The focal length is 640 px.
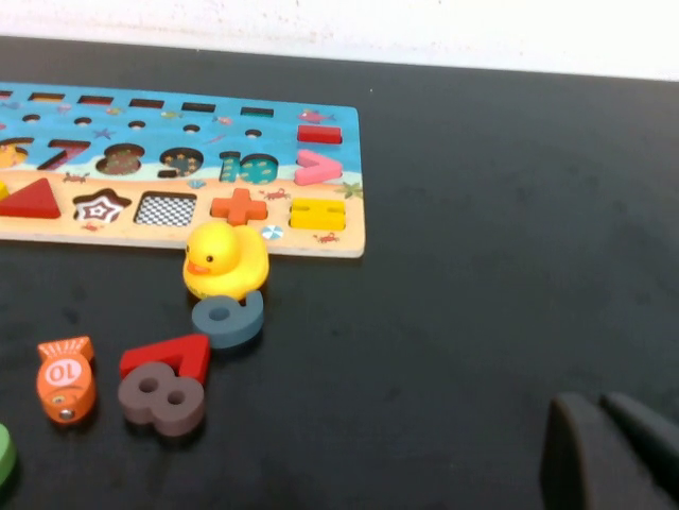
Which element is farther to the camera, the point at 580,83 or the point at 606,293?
the point at 580,83

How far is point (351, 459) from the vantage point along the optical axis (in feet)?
0.921

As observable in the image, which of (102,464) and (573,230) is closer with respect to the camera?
(102,464)

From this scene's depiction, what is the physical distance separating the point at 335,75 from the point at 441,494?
38.2 cm

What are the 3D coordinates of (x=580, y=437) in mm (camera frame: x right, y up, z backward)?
(36, -26, -94)

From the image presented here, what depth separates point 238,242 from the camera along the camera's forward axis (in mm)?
344

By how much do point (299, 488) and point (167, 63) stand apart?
40.1 centimetres

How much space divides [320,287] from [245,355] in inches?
2.50

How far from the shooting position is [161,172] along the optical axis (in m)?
0.424

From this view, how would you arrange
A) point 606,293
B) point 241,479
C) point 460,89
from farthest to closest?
1. point 460,89
2. point 606,293
3. point 241,479

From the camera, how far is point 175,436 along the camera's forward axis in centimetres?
28.2

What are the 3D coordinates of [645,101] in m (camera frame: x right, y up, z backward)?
(0.269, 0.137, -0.553)

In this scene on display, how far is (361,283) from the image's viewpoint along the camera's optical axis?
0.365 meters

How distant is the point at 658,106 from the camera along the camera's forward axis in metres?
0.548

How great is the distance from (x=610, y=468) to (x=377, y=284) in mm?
280

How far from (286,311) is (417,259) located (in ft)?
0.292

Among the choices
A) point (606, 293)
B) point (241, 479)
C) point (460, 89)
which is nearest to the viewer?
point (241, 479)

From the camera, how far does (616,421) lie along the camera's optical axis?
3.90 inches

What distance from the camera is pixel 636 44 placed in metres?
0.588

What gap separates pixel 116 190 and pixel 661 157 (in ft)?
1.293

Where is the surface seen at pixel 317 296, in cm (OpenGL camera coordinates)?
(-0.7, -1.9, -35.4)

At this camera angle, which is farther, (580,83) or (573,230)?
(580,83)

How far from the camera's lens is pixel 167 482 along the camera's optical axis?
0.266 m
